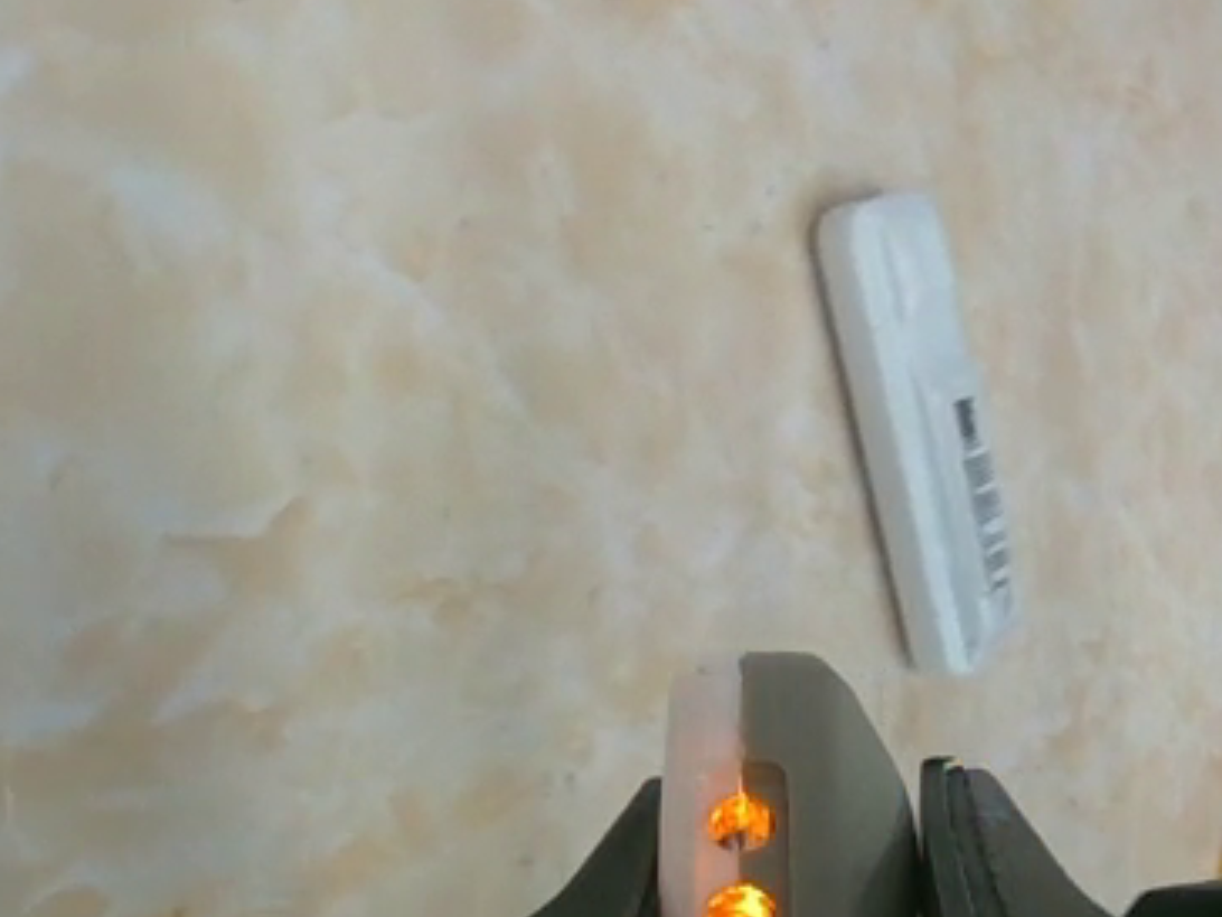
> how long is the white remote
about 5.0 inches
> How far away does the white remote sit from the point where this was shot?
about 14.7 inches
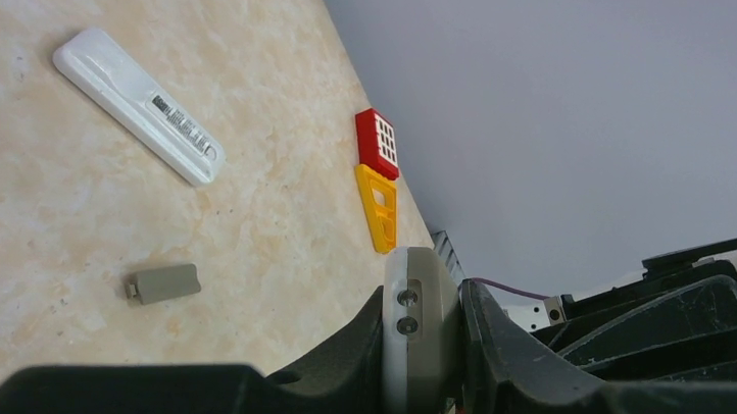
> How far away does the white remote sit from the point where this was shot?
about 12.0 inches
